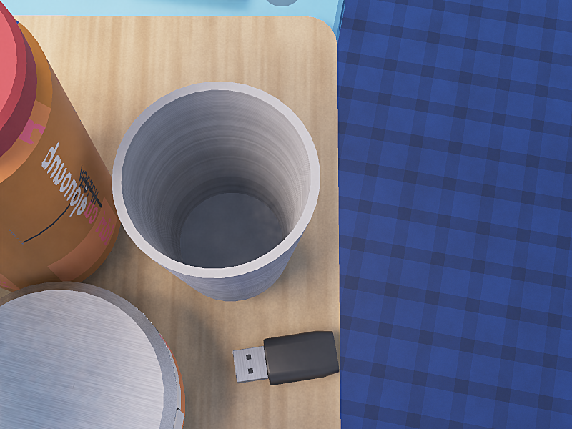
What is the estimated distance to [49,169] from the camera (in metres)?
0.28

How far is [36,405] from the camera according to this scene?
1.077ft

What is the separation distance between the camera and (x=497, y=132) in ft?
3.60

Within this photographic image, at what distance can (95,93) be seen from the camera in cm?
40.1

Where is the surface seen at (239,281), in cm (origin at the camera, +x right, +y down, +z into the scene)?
(-1.5, 2.2, 31.1)

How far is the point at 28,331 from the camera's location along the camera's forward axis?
336 mm

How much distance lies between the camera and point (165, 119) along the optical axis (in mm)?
319

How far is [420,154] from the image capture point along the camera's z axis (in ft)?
3.58

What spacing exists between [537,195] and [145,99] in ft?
2.48

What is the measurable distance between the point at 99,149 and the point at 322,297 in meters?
0.11

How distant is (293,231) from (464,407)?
757mm

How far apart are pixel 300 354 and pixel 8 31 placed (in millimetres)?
164

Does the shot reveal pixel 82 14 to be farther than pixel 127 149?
Yes

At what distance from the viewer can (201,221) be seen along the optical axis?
380 mm

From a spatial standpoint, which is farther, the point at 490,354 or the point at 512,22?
the point at 512,22

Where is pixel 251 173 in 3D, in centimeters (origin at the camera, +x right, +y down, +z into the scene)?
(-1.3, -1.6, 36.4)
